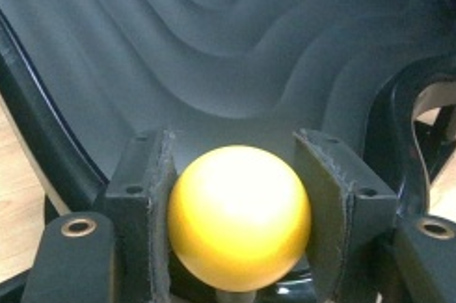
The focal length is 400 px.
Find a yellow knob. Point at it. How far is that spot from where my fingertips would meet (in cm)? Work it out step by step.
Where the fingertips would meet: pixel (232, 172), depth ≈ 11.2 cm
Yellow knob: pixel (239, 214), depth ≈ 7.8 cm
Forward = object depth − fingertip depth = 7.8 − 11.2 = -3.4 cm
Right of the fingertips ≈ -0.2 cm
Down from the fingertips ≈ 0.6 cm
Distance = √(forward² + right² + down²) = √((-3.4)² + (-0.2)² + 0.6²) = 3.5 cm
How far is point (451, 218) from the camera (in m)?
0.256
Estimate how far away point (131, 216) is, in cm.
7.4
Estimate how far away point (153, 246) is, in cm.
7.6
